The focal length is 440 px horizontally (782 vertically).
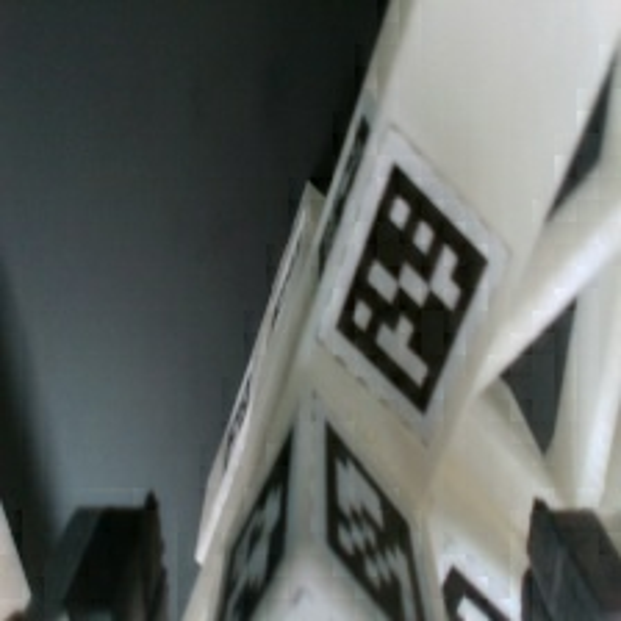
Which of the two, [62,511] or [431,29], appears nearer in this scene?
[431,29]

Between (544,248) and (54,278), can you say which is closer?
(544,248)

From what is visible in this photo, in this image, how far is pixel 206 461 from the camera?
187 millimetres

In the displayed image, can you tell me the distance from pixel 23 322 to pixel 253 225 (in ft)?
0.311

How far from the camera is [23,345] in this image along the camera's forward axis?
0.176 m

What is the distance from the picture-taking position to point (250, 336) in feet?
0.574

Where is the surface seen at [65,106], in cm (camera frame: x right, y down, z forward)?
(-9.0, -4.0, 15.8)

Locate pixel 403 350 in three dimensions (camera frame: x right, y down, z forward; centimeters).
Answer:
(1.5, 0.4, 7.6)

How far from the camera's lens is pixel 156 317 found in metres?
0.173

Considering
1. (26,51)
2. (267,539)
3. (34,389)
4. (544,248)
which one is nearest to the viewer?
(267,539)

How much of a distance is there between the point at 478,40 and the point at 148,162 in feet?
0.419

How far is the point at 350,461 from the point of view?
0.072 m

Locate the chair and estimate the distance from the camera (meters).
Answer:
(417, 278), 0.074 meters

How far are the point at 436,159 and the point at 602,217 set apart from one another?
0.129 ft

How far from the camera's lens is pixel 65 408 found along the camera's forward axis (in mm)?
181

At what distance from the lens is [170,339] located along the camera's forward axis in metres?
0.175

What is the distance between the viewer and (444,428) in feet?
0.257
